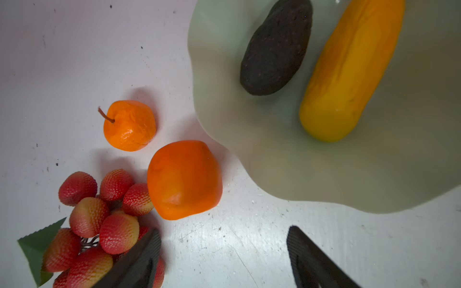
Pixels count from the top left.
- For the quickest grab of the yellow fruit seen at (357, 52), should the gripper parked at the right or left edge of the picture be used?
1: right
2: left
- 1
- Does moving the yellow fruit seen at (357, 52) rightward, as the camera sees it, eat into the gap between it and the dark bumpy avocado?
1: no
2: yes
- 1
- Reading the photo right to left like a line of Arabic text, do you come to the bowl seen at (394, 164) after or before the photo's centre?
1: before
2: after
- 1
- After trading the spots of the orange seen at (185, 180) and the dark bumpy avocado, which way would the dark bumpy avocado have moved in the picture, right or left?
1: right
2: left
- 2
